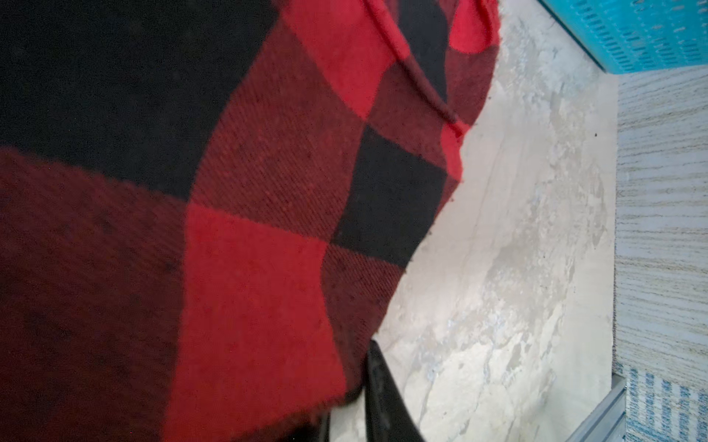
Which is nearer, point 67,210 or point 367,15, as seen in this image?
point 67,210

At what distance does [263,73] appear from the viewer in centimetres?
6.8

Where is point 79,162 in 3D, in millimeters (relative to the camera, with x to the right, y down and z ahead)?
(-57, -11, 52)

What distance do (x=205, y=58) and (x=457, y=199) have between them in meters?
0.130

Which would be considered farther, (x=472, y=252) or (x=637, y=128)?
(x=637, y=128)

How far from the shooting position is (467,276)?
149 millimetres

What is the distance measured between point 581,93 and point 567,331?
216mm

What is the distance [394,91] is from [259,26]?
5.1 centimetres

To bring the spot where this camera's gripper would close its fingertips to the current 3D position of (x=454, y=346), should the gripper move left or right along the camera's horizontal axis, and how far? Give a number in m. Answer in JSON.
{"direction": "right", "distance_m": 0.061}

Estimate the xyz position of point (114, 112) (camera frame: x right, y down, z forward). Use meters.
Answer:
(-0.052, -0.022, 0.054)

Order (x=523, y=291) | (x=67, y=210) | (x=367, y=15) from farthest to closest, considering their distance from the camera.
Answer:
(x=523, y=291) > (x=367, y=15) > (x=67, y=210)

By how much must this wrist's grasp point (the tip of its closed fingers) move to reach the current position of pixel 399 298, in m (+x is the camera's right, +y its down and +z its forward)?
(0.025, -0.014, 0.027)

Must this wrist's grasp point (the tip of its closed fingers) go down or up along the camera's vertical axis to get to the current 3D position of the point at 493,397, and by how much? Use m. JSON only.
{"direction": "down", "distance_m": 0.062}

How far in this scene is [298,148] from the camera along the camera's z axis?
0.251 feet

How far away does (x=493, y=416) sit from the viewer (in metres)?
0.166

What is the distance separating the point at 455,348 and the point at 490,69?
146 millimetres

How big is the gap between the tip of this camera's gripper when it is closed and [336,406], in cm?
1.6

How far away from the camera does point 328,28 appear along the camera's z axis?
78 millimetres

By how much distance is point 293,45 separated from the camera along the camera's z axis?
71mm

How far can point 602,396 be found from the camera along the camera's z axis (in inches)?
11.27

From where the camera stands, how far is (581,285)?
250 millimetres

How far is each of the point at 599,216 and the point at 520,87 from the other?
201 mm

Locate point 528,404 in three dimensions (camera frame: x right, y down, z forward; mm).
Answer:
(138, 135, 192)

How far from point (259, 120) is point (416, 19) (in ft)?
0.247

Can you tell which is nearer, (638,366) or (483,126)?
(483,126)

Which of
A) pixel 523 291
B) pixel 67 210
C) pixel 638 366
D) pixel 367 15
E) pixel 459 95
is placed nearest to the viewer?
pixel 67 210

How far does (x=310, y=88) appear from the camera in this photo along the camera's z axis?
77 mm
